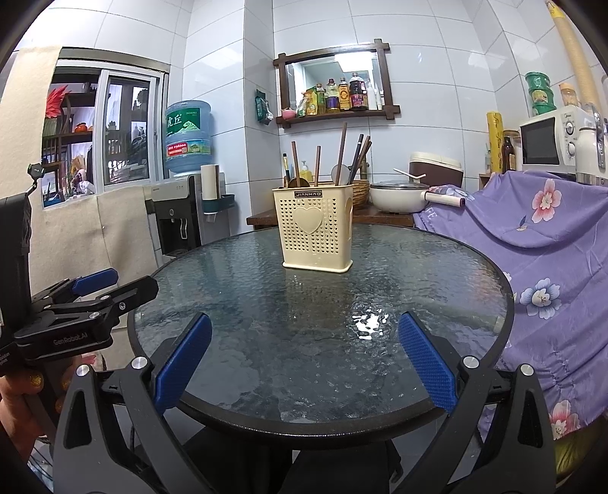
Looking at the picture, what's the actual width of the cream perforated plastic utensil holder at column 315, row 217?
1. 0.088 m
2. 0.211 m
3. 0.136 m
3
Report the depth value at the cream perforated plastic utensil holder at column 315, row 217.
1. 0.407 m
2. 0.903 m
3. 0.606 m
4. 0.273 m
1
